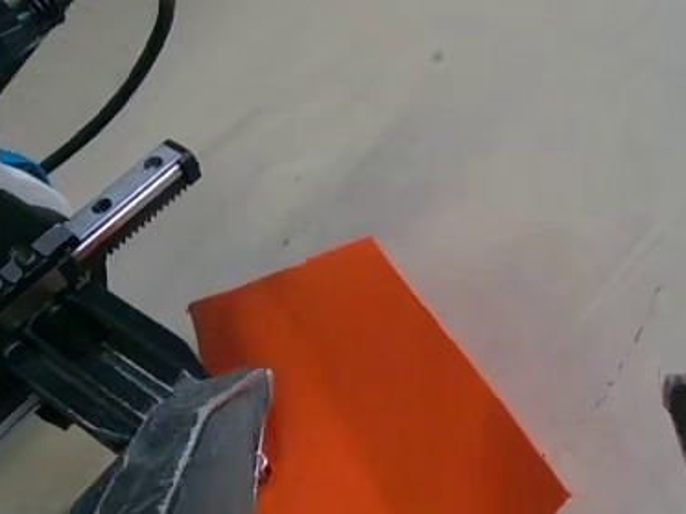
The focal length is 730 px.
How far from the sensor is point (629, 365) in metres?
0.143

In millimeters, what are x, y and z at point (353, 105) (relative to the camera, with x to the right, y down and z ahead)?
(4, -52, 254)

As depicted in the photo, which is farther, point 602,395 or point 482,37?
point 482,37

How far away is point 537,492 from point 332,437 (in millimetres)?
50

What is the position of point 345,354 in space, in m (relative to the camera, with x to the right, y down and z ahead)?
(0.001, 0.023, 0.173)

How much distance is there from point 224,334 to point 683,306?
11.8 cm

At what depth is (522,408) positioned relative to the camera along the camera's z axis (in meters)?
0.154

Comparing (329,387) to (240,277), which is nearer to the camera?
(329,387)

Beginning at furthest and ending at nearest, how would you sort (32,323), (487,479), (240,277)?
(240,277) → (32,323) → (487,479)

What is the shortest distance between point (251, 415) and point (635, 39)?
0.481 feet

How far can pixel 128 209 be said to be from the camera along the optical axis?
7.63 inches

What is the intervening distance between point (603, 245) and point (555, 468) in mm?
53

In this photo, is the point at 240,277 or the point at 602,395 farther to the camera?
the point at 240,277

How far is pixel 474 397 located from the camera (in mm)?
151

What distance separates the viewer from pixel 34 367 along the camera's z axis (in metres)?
0.178

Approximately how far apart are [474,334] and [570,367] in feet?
0.094

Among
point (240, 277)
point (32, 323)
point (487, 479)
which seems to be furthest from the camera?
point (240, 277)

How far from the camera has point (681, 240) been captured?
150 mm

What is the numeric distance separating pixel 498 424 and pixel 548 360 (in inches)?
0.83

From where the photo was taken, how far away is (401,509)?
0.148 meters

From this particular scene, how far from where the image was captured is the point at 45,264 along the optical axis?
0.179m

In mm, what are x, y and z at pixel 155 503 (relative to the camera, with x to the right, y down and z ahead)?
(-17, 23, 67)

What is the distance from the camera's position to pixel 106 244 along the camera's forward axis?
192 millimetres
